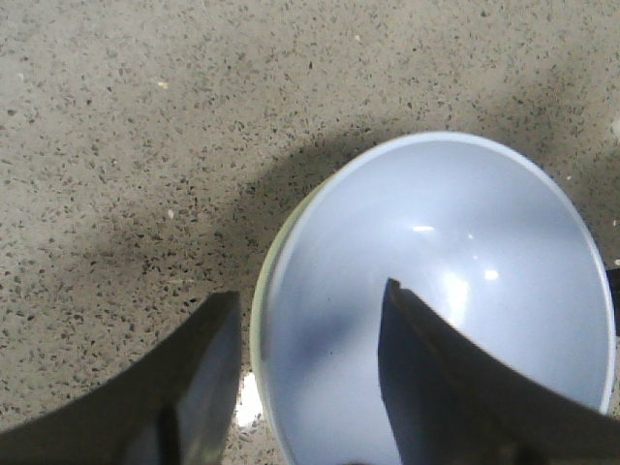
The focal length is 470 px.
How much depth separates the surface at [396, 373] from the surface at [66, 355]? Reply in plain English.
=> The depth of the surface at [66, 355] exceeds that of the surface at [396, 373] by 0.089 meters.
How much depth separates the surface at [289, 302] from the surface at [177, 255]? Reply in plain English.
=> The depth of the surface at [177, 255] exceeds that of the surface at [289, 302] by 0.028 meters.
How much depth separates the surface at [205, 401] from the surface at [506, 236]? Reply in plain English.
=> The depth of the surface at [506, 236] exceeds that of the surface at [205, 401] by 0.107 meters.
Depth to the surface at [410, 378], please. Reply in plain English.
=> Seen from the camera, the surface at [410, 378] lies at a depth of 0.100 meters.
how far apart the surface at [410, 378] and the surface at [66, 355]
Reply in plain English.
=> The distance of the surface at [410, 378] from the surface at [66, 355] is about 0.157 meters.
